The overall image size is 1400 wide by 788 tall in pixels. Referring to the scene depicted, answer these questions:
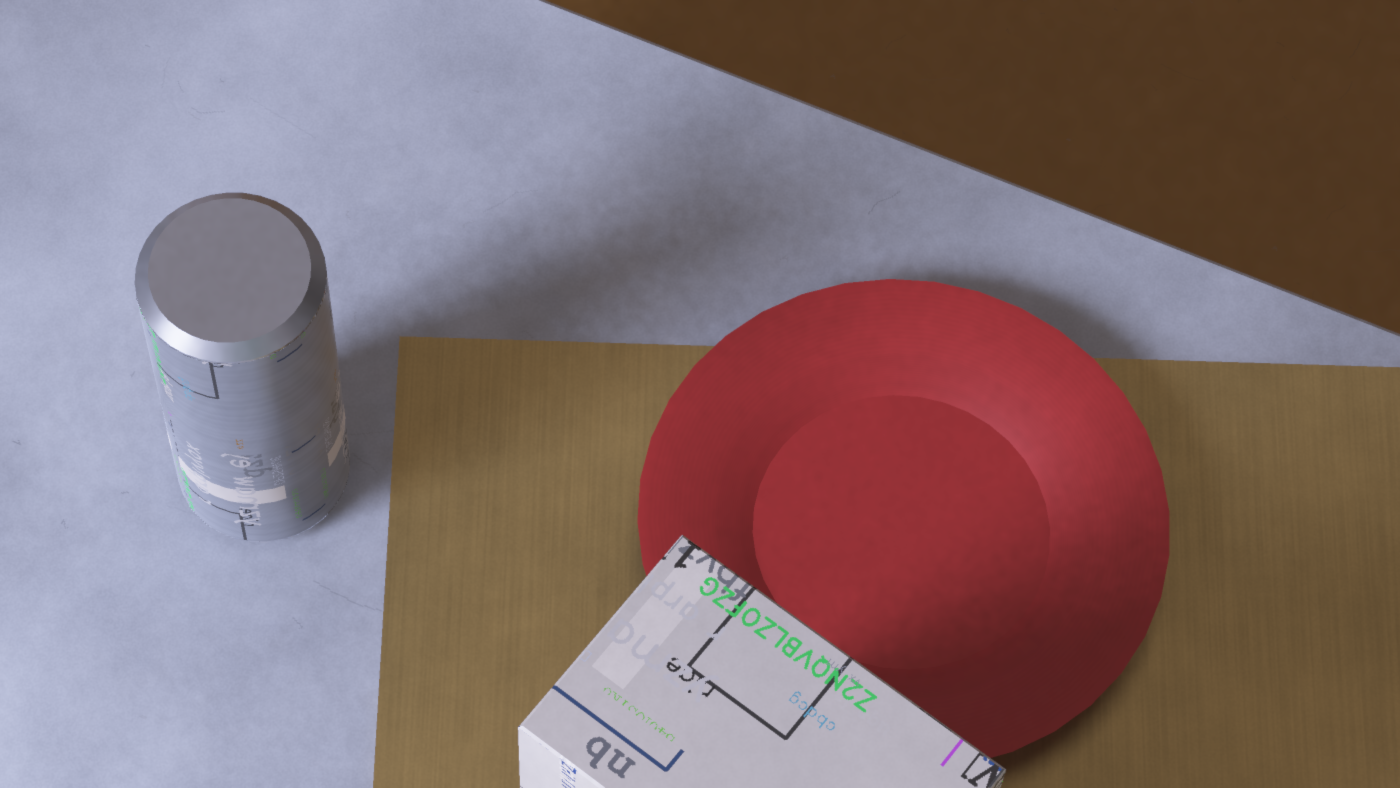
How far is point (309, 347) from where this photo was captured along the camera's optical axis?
1.041m

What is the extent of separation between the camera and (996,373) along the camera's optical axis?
45.78 inches

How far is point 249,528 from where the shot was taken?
3.701 feet

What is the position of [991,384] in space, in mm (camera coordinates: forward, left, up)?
(1163, -91, 3)

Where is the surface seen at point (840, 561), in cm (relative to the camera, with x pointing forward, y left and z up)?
(114.1, -4.3, -5.1)

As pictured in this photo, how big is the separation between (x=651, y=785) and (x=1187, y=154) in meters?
1.151

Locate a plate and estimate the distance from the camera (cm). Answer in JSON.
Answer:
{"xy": [924, 497], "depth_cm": 115.1}

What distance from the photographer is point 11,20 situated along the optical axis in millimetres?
1218

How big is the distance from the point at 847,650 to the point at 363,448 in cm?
16.3

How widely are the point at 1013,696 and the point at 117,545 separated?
276mm

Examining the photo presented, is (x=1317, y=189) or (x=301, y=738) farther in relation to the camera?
(x=1317, y=189)

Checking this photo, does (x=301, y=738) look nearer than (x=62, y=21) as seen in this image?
Yes

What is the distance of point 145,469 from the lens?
1.151m

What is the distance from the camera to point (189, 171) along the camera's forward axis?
47.10 inches

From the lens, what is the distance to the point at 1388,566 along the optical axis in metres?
1.150

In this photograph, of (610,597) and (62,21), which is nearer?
(610,597)

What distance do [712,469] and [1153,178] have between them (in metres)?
0.918

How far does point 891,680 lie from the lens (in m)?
1.122
